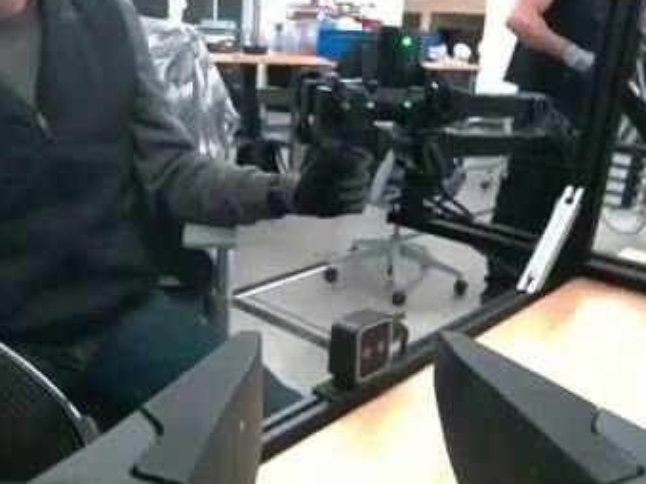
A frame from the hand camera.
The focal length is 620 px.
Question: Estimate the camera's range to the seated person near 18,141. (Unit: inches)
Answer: Close to 28.3 in.

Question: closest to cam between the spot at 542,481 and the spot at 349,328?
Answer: Should be the spot at 542,481.

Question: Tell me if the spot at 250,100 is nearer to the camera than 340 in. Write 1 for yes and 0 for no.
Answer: 1

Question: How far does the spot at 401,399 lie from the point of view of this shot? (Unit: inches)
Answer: Roughly 18.5 in from the viewpoint.

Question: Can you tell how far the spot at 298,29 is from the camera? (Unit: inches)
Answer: The spot at 298,29 sits about 163.7 in away.

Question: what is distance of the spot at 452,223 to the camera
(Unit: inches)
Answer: Close to 36.3 in.

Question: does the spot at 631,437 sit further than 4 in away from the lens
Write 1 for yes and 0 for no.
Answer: 0

